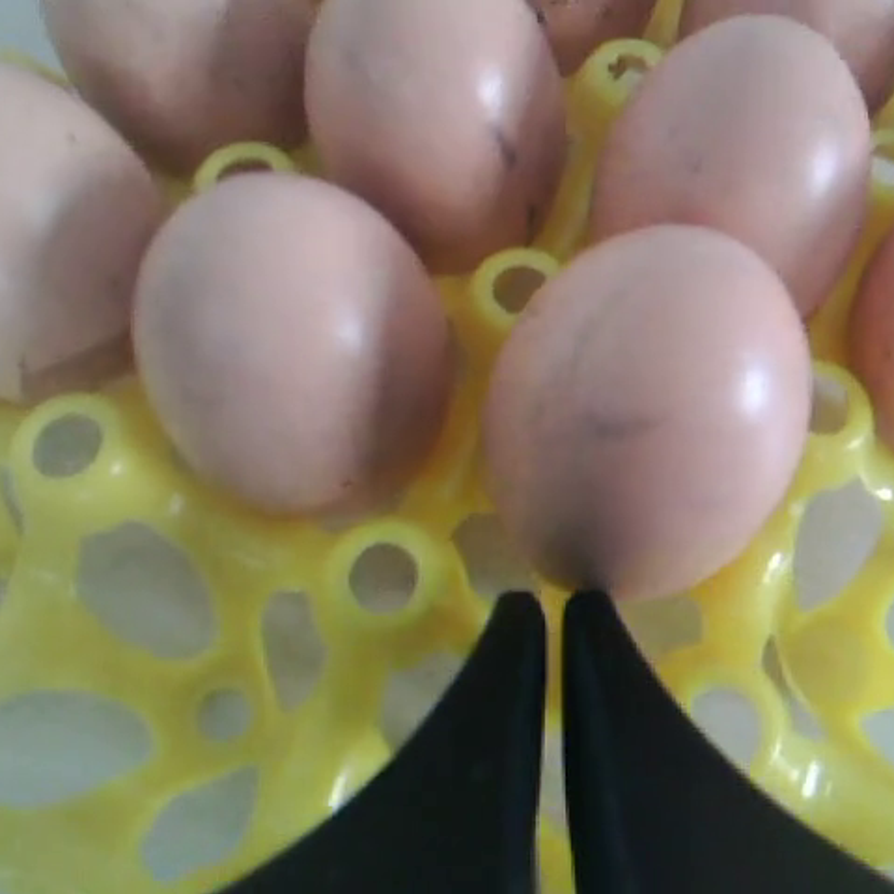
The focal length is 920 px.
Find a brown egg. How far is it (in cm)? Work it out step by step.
Location: (648, 405)
Endpoints: (609, 590), (686, 228)
Apparent size = sqrt((686 - 609)^2 + (590 - 228)^2) = 370 px
True size: about 4.6 cm
Depth = focal length * true size / apparent size = 920 * 4.6 / 370 = 11.4 cm
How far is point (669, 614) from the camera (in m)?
0.13
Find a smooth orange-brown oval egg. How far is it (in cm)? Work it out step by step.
Location: (435, 111)
Endpoints: (314, 136), (564, 136)
Apparent size = 564 - 314 = 250 px
True size: about 3.8 cm
Depth = focal length * true size / apparent size = 920 * 3.8 / 250 = 14.0 cm
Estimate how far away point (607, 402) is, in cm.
10.6
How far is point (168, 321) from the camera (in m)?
0.11
